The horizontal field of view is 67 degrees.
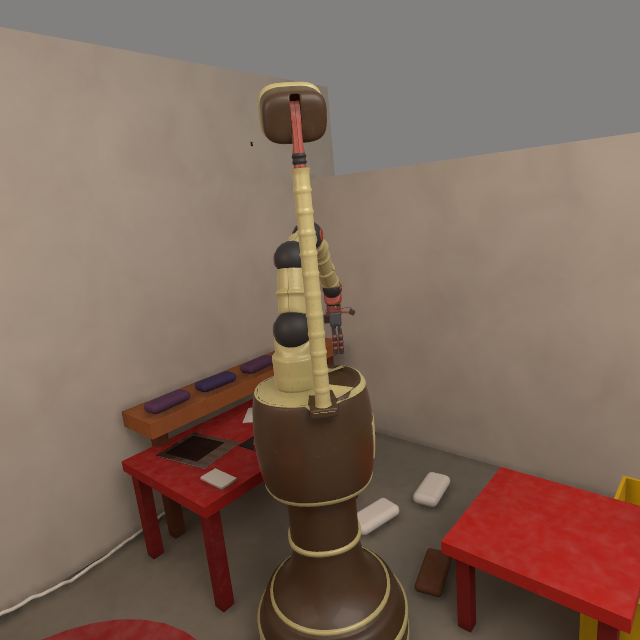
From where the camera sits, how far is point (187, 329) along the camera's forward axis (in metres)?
2.552

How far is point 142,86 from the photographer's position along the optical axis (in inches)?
88.72

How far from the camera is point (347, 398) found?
4.660 feet

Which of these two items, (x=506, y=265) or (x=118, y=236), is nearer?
(x=118, y=236)

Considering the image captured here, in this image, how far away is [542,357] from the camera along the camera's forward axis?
241.5 cm

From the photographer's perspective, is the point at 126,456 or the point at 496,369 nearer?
the point at 126,456

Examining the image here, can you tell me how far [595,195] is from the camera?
6.887ft

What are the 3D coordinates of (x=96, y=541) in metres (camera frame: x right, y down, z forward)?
(-1.058, 1.049, 2.267)

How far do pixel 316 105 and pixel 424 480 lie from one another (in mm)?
2039

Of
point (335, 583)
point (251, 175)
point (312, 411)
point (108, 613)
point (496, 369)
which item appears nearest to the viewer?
point (312, 411)

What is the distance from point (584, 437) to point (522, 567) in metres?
1.115

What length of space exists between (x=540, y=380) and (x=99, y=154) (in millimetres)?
2374

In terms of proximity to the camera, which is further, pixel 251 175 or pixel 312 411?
pixel 251 175

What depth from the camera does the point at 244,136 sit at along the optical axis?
2734 mm

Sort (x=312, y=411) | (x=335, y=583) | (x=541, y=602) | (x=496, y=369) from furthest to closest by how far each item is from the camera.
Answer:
(x=496, y=369) → (x=541, y=602) → (x=335, y=583) → (x=312, y=411)

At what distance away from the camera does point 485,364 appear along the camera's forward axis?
2.624m

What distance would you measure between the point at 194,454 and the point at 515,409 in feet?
5.488

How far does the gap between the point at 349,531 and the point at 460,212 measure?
169.2 cm

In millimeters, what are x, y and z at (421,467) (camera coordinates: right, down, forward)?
(591, 858, 2787)

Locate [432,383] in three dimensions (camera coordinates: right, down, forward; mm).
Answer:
(675, 381, 2874)

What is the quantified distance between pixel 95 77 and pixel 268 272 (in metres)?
1.335

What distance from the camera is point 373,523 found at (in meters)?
2.271

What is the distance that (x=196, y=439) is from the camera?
228.1 cm
